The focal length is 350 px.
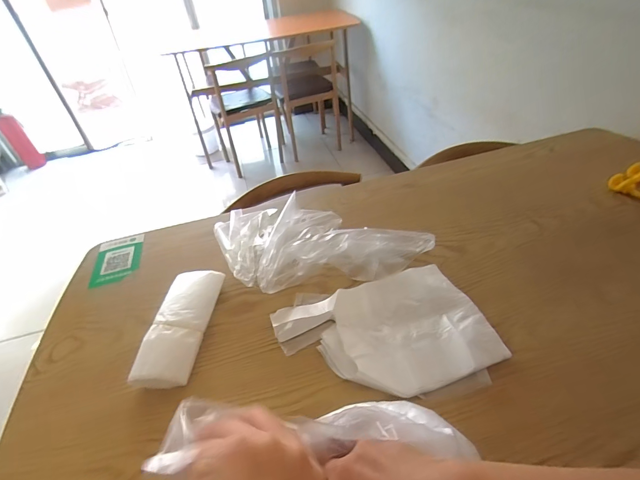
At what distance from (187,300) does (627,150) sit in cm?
82.1

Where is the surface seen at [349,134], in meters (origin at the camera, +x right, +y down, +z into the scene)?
(0.177, -0.635, 2.093)

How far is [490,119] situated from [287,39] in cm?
154.4

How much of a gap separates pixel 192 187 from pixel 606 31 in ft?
8.40

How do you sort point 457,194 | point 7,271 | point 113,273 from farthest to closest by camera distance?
point 7,271
point 457,194
point 113,273

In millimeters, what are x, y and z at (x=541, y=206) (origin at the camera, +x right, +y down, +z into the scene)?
(410, -63, 642)

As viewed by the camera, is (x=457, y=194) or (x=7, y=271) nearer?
(x=457, y=194)

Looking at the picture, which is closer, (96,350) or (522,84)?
(96,350)

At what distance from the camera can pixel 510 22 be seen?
106.6cm

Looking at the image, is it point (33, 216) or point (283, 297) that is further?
point (33, 216)

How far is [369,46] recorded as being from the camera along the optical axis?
1.90 m

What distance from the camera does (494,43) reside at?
112.8cm

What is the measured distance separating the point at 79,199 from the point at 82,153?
14.38 inches

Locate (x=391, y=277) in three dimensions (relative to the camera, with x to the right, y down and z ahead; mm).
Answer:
(107, 56, 514)

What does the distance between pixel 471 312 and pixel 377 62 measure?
1770 millimetres

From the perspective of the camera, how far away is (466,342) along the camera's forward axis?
0.42 metres

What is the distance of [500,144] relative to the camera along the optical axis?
2.851 feet

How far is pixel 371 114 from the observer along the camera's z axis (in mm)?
2027

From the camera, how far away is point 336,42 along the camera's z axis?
79.87 inches

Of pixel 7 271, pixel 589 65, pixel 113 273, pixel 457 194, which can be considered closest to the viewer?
pixel 113 273

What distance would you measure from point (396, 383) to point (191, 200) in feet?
8.22

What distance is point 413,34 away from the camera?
1.54 meters

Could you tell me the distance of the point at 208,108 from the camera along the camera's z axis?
82.38 inches
